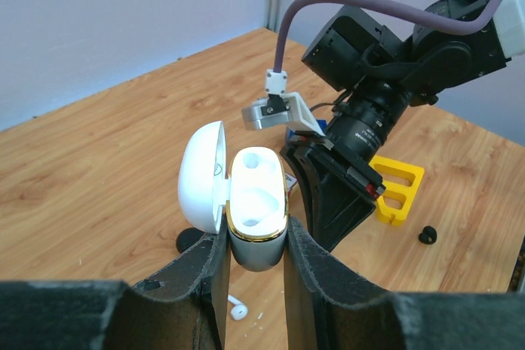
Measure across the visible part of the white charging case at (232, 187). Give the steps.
True size ≈ 4.6 cm
Opposite edges: (186, 149), (286, 232)
Size in pixels = √((286 - 186)² + (232 - 149)²) = 130 px
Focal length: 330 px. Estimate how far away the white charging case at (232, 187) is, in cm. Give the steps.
Distance = focal length × true size / size in pixels = 330 × 4.6 / 130 = 11.7 cm
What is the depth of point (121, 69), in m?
0.636
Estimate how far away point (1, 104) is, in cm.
51.3
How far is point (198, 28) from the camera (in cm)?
72.5
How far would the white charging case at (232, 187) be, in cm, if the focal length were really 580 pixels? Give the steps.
Distance = focal length × true size / size in pixels = 580 × 4.6 / 130 = 20.5 cm
